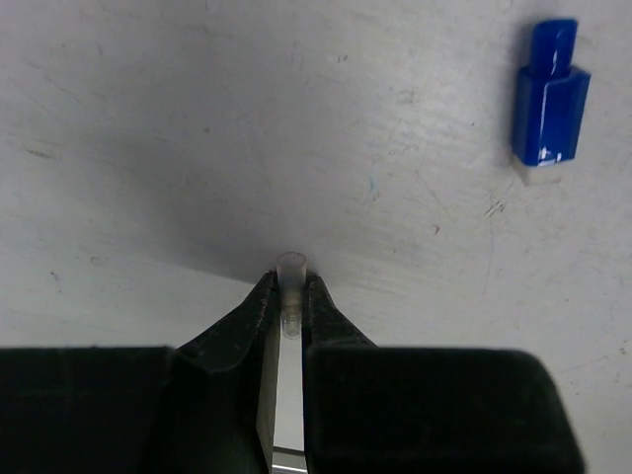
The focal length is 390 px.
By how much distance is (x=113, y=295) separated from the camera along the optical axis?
0.159 m

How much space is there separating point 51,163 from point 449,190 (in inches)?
4.93

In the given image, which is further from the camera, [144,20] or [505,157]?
[505,157]

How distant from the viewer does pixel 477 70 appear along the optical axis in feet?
0.325

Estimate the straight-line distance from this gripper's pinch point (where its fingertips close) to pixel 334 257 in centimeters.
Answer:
2.0

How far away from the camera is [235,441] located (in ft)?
0.203

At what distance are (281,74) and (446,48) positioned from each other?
4.2 cm

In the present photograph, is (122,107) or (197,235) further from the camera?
(197,235)

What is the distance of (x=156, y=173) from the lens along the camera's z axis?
12.1 cm

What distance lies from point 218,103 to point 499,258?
109 millimetres

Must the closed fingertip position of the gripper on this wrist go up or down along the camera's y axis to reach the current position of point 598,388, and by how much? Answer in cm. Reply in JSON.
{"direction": "down", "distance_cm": 5.8}

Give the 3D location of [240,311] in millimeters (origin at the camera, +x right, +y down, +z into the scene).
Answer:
(-18, 19, 105)

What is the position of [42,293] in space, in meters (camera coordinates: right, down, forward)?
(-0.111, 0.022, 0.160)

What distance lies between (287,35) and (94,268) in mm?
113

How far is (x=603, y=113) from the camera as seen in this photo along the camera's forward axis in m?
0.105

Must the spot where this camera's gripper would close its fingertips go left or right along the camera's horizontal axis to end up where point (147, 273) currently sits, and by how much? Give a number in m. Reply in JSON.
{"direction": "left", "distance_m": 0.057}

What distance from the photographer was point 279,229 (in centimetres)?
13.5

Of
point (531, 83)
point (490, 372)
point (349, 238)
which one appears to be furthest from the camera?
point (349, 238)

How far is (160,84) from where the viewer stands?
10.4 cm

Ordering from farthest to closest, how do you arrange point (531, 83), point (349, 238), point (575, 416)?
point (575, 416) > point (349, 238) > point (531, 83)

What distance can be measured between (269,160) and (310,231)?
0.099ft

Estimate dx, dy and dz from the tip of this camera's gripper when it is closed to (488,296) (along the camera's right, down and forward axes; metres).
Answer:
(0.077, 0.005, 0.004)

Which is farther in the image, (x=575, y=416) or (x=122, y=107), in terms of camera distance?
(x=575, y=416)

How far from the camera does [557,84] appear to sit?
8.9 cm

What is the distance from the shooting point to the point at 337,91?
10.4 cm

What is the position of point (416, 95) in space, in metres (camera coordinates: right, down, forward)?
(0.029, -0.039, 0.104)
